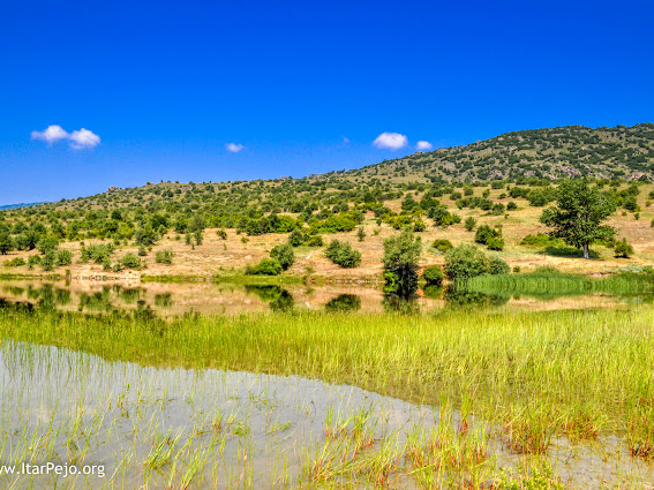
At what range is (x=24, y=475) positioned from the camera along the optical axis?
6.25m

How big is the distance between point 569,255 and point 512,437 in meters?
54.6

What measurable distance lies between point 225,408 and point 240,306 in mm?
19742

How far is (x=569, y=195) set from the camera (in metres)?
53.8

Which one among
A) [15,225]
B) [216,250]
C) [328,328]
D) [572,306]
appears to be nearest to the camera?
[328,328]

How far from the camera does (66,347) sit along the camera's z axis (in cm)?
1431

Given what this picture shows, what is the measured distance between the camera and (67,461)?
6.64 m

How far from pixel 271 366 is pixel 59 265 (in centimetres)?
5222

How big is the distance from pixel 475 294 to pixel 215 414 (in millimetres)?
33113

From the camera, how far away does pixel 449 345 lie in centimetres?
1349

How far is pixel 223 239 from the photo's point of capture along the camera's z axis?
67.0 meters

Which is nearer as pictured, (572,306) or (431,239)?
(572,306)

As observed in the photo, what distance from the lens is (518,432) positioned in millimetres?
7266

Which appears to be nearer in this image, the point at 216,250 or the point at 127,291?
the point at 127,291

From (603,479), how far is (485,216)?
74133mm

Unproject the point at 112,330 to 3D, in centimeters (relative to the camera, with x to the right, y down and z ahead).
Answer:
(-716, 286, 1635)

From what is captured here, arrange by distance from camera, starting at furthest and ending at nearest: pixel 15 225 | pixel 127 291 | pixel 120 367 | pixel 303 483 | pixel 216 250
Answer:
1. pixel 15 225
2. pixel 216 250
3. pixel 127 291
4. pixel 120 367
5. pixel 303 483

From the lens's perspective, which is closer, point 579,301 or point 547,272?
point 579,301

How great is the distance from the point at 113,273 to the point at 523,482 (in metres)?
53.9

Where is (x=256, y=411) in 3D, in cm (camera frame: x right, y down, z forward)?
(-126, 299, 875)

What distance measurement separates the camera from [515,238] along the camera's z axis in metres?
63.6

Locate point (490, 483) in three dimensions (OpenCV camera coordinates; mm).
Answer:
(2040, 2973, 5994)

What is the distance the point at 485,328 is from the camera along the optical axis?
16.1m
